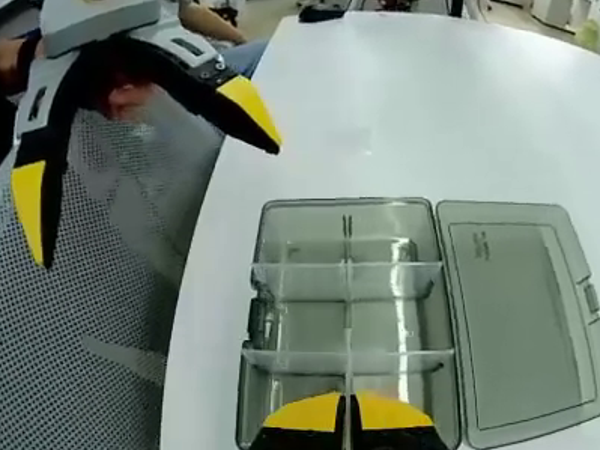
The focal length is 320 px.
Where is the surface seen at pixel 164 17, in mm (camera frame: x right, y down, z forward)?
(-93, -138, 164)

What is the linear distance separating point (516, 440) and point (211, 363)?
0.203m

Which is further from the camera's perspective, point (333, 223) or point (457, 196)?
point (457, 196)

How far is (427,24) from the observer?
1.749 feet

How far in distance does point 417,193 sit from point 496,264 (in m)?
0.099

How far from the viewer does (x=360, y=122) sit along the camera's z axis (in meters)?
0.336

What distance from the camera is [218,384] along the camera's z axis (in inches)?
7.69

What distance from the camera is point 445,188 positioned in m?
0.265

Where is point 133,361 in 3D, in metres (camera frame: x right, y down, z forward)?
(-0.139, 0.106, 0.214)

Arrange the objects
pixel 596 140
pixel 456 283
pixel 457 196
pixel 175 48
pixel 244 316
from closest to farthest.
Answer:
pixel 175 48 < pixel 456 283 < pixel 244 316 < pixel 457 196 < pixel 596 140

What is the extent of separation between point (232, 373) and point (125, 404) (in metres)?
0.099

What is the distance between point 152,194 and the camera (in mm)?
274

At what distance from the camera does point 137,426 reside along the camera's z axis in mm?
189

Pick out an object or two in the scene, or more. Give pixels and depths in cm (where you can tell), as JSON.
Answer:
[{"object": "mesh chair", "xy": [57, 367]}, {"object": "hinged lid", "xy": [524, 324], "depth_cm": 17.3}, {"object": "translucent divider", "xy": [349, 360]}, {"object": "box", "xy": [349, 324], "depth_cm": 20.6}]

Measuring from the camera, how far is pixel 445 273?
0.176m

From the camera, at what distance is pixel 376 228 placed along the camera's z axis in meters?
0.231

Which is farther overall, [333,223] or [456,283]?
[333,223]

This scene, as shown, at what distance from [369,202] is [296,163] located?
0.388 ft
